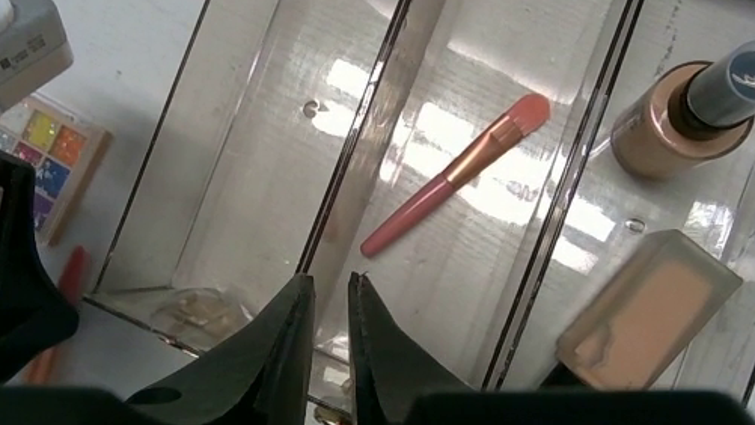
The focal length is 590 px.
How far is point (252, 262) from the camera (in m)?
0.291
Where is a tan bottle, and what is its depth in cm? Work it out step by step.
Position in the image: (695, 113)
Opposite edges: (687, 64), (723, 154)
Span in pixels = √((723 − 687)² + (154 − 64)²) = 97 px
True span ≈ 3.5 cm
Depth = focal length × true span / span in pixels = 590 × 3.5 / 97 = 21.3 cm
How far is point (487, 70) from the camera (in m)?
0.277
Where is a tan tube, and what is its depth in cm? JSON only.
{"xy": [645, 309], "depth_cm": 22.9}
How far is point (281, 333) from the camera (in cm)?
10.4
